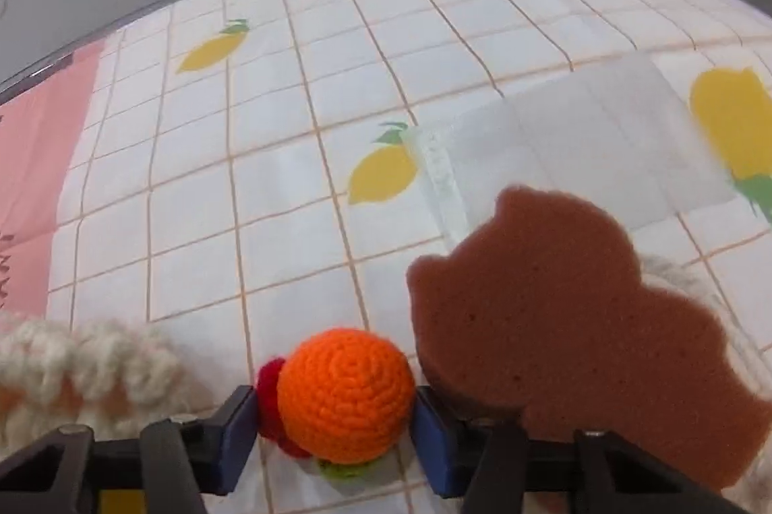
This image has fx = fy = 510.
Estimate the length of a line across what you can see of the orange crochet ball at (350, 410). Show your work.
Actual span ≈ 3.7 cm
Edge pixels: (311, 336), (376, 460)
Span in the image = √((376 − 311)² + (460 − 336)²) = 140 px
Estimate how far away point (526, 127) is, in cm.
22.8
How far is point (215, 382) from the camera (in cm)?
20.0
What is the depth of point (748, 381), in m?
0.144
